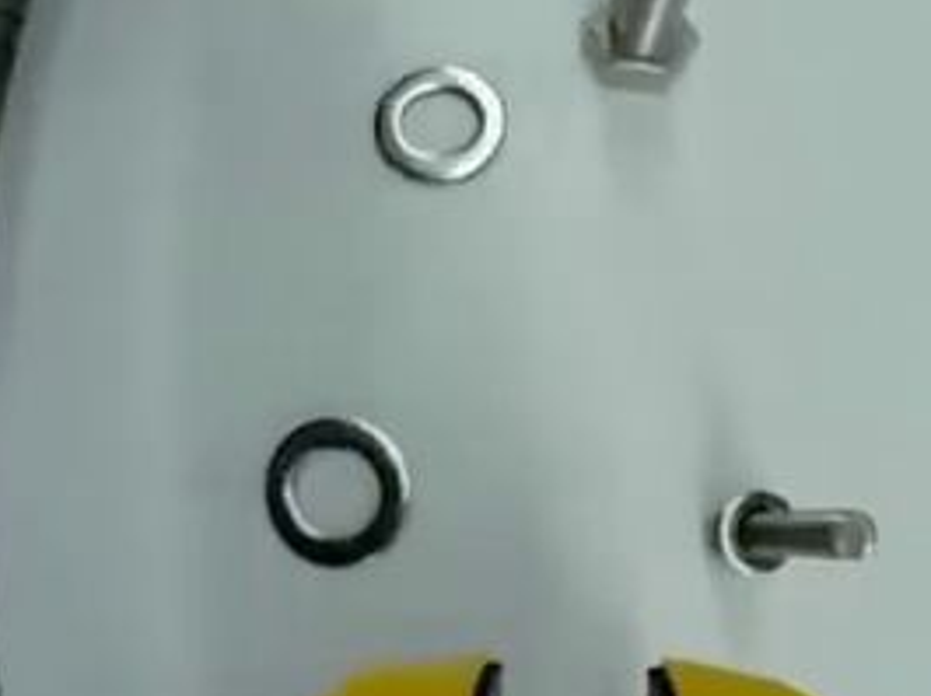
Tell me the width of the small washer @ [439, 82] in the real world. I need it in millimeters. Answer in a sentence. It's about 35 millimetres across.
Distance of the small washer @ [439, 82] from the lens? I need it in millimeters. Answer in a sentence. The depth is 196 millimetres.
